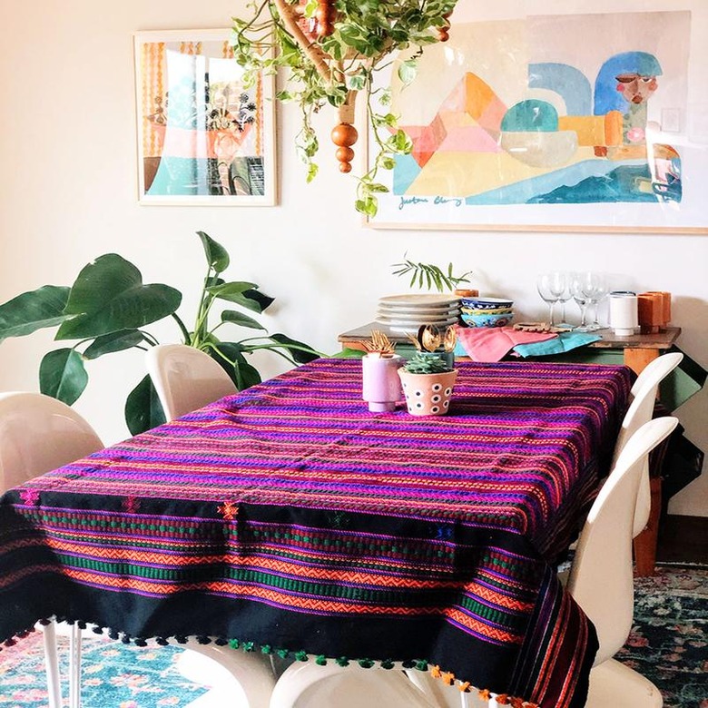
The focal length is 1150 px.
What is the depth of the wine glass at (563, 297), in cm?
415.2
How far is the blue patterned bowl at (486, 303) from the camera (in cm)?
412.1
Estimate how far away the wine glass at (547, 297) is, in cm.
416.8
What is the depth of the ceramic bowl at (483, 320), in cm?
409.8
